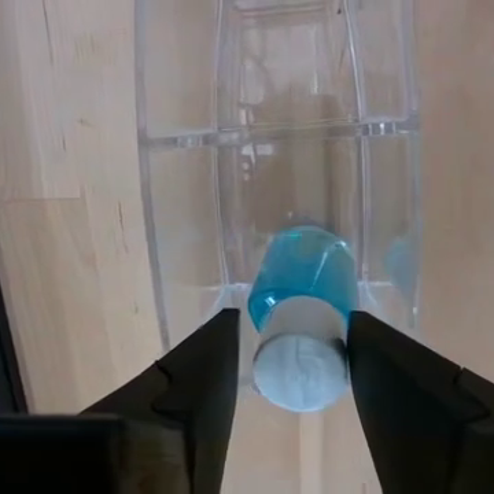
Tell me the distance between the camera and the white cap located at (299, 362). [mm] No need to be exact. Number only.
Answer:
96
